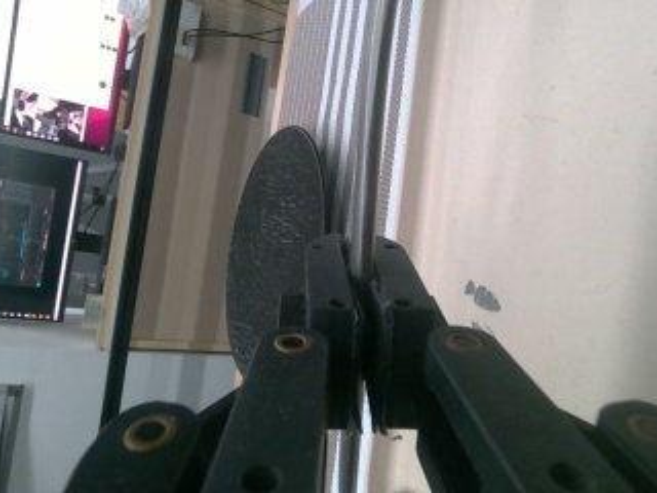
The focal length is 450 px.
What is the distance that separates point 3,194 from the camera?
1482mm

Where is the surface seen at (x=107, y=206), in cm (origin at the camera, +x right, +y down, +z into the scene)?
(-95.0, -17.2, 186.2)

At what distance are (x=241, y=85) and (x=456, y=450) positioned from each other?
1.564 metres

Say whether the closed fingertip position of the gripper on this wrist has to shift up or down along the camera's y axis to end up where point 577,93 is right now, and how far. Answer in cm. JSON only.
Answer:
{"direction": "up", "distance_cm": 6.1}

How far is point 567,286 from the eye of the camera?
0.153 meters

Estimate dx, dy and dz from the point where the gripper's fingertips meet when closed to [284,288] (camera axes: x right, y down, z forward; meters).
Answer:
(-0.039, 0.027, 0.243)

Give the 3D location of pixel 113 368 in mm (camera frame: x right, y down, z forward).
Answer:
(-511, 291, 1031)

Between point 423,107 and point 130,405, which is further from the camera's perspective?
point 130,405

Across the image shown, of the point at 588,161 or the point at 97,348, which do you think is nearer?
the point at 588,161

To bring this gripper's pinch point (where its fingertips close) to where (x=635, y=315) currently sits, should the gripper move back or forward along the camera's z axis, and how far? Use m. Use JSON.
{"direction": "forward", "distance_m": 0.020}

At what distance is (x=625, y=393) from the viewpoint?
133mm

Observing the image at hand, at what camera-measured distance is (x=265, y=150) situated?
401mm

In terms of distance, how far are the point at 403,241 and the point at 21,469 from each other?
1.415 metres

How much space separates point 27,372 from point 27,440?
0.606 feet

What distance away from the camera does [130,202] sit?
4.107 ft

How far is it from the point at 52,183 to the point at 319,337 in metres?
1.795

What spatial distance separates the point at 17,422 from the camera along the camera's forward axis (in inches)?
45.38

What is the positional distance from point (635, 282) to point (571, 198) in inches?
1.39

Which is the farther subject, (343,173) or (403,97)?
(343,173)

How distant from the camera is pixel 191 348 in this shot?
141.0 cm

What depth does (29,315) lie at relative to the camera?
1.519 m

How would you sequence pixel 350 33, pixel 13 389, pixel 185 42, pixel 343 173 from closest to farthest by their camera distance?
1. pixel 343 173
2. pixel 350 33
3. pixel 13 389
4. pixel 185 42

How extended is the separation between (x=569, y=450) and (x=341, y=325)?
38 mm

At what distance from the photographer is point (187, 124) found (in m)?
1.404

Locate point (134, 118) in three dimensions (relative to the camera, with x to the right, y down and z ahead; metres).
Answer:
(-0.612, -0.404, 1.368)

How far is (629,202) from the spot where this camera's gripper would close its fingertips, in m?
0.094

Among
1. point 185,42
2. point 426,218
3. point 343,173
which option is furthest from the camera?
point 185,42
